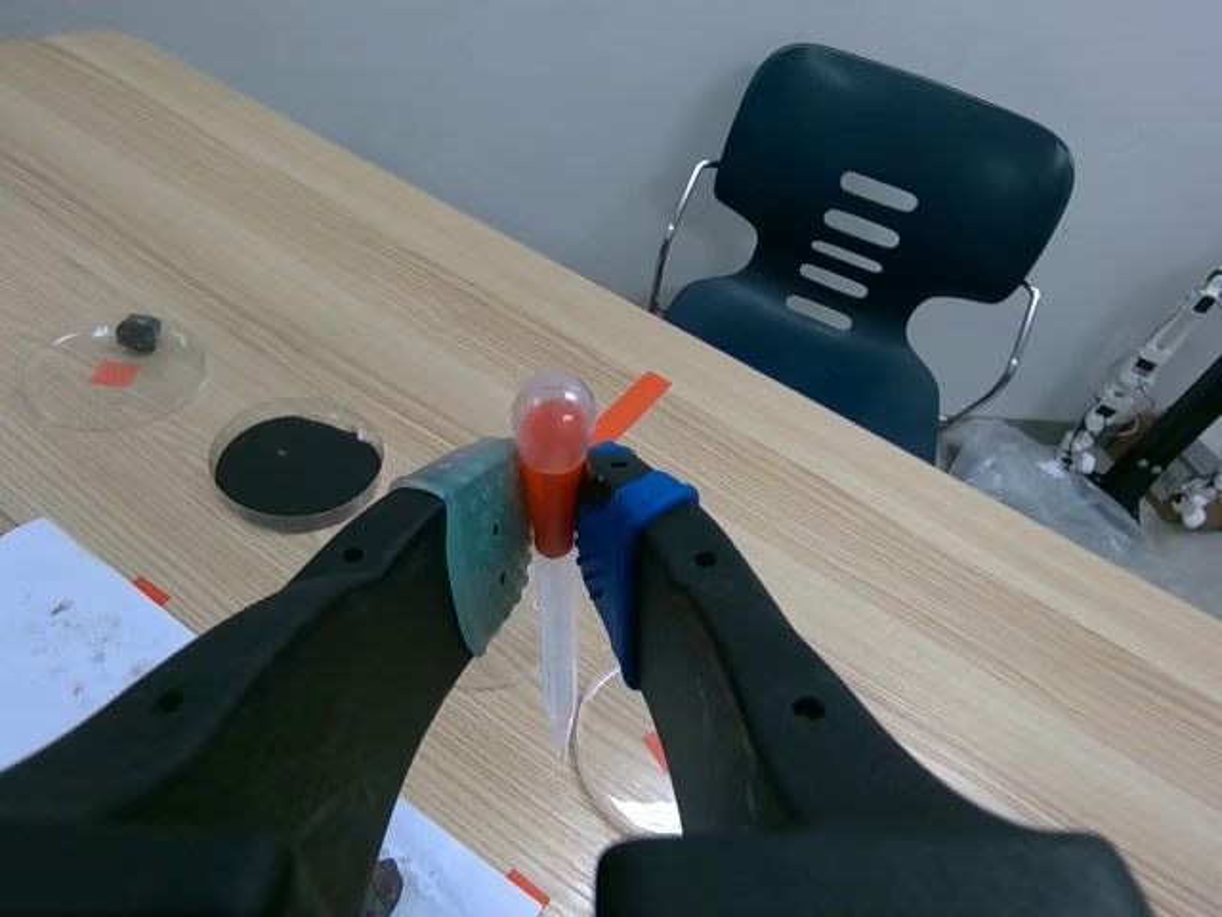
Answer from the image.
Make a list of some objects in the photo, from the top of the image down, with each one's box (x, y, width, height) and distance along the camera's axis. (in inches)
dark green chair: [649, 46, 426, 414]; 40.9 in
black rock: [116, 313, 46, 40]; 17.2 in
clear petri dish: [21, 321, 185, 109]; 16.5 in
petri dish with black powder: [210, 399, 174, 132]; 16.0 in
clear plastic bag: [945, 418, 254, 186]; 62.6 in
white paper sheet: [0, 520, 540, 397]; 12.8 in
clear petri dish: [575, 669, 107, 168]; 13.4 in

